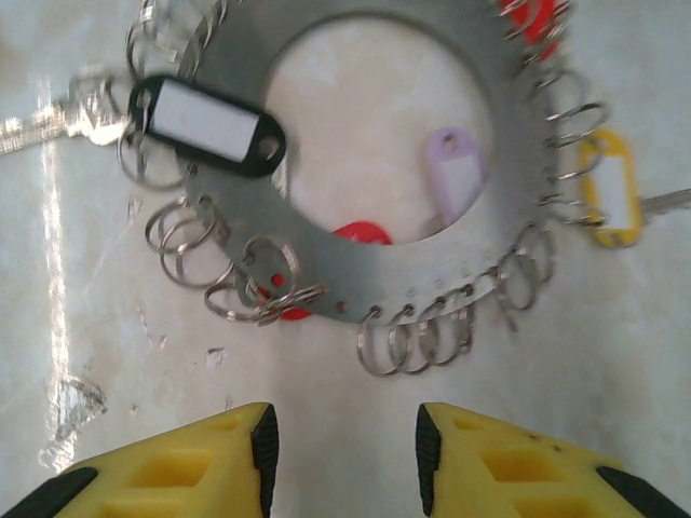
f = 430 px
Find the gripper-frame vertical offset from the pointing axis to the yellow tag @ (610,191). 2.5 cm up.
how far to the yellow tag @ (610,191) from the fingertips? About 14.6 cm.
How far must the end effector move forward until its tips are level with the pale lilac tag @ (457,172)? About 8.6 cm.
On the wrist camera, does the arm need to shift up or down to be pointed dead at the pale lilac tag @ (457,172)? Up.
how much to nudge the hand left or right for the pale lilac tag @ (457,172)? 4.1 cm right.
